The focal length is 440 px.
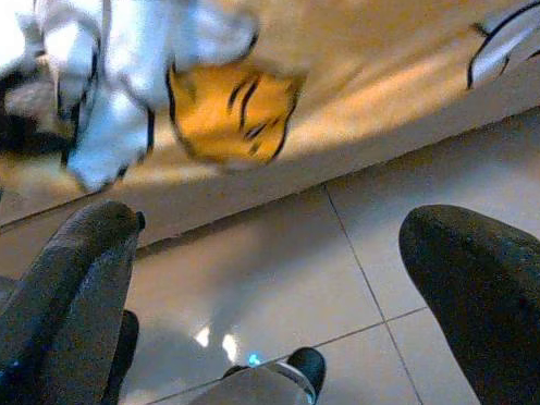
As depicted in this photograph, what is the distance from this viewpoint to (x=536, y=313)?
0.219 ft

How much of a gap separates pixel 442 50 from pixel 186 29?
0.864 ft

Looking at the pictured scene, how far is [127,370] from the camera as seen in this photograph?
2.411 ft

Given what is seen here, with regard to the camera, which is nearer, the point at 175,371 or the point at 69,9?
the point at 69,9

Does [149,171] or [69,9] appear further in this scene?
[149,171]

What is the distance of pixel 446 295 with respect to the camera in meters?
0.091

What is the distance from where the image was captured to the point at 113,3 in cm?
31.3

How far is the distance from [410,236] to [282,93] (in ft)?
1.053

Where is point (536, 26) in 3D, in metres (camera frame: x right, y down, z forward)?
(0.260, -0.172, 0.442)

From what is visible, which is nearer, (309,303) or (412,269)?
(412,269)

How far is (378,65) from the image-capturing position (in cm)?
43.3

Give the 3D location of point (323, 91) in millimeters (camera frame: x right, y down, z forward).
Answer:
(52, -108, 430)

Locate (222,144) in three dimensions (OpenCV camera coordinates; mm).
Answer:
(-46, -55, 414)

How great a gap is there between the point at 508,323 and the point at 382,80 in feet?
1.351

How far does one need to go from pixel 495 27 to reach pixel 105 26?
36.1 centimetres

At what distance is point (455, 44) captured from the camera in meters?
0.443

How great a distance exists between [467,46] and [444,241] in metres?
0.426

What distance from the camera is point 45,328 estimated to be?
5.9 cm

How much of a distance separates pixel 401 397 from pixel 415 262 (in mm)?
675

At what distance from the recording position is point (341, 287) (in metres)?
0.746

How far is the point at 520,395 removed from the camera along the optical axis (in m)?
0.073

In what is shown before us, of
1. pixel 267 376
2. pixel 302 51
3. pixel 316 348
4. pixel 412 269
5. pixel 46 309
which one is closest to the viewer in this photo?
pixel 46 309

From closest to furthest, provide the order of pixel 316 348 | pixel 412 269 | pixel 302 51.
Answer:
pixel 412 269 → pixel 302 51 → pixel 316 348
